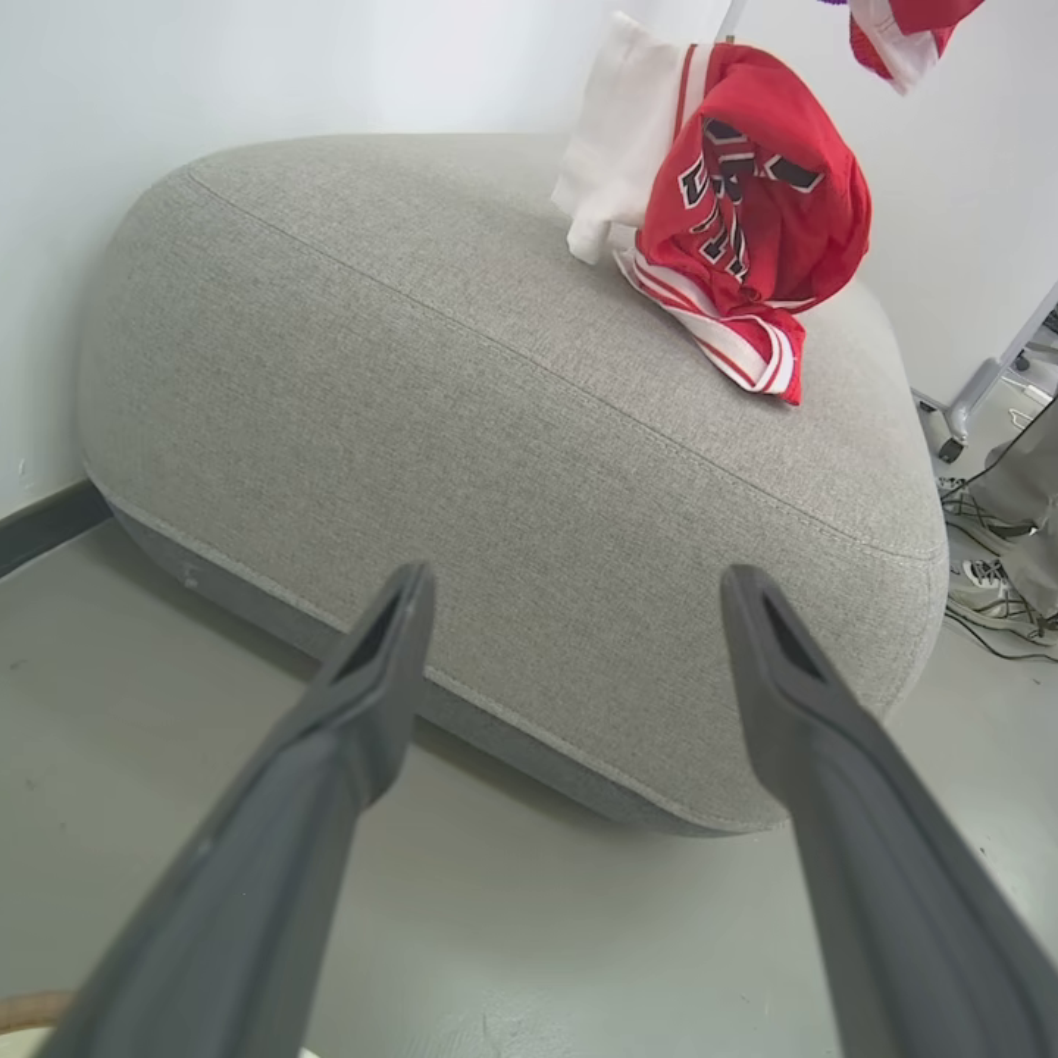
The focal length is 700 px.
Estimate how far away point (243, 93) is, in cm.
49.6
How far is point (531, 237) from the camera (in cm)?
45.7
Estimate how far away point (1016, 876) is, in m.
0.743
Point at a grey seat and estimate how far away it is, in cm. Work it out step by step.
Position in the image: (388, 391)
Endpoints: (122, 227), (926, 655)
Size in the image = √((926 − 122)² + (655 − 227)²) = 911 px
True size ≈ 54.6 cm
Depth = focal length × true size ÷ size in the image = 700 × 54.6 ÷ 911 = 42.0 cm
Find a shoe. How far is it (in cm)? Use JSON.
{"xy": [989, 604], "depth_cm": 111.8}
